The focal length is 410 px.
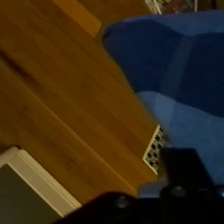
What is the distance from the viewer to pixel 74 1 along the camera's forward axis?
1.295 meters

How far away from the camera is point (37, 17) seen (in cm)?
141.0

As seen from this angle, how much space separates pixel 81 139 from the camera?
60.70 inches

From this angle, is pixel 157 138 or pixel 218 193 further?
pixel 157 138

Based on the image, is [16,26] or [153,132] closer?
[153,132]

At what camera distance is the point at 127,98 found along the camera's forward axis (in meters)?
1.342

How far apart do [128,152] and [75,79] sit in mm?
320

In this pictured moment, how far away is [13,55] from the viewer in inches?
61.32

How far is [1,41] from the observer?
155.9cm

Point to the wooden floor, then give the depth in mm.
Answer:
[10, 71], 1601 mm

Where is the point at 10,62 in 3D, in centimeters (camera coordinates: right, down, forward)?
(-39.7, -19.1, 158.4)

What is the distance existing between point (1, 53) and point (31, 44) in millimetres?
184

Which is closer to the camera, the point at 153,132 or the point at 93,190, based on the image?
the point at 153,132

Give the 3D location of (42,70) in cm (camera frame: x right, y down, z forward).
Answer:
(-25.8, -15.2, 150.5)

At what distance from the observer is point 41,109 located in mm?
1598

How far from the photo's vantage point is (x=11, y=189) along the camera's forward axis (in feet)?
5.400

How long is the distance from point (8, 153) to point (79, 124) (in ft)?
1.380

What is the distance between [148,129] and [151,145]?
0.199 ft
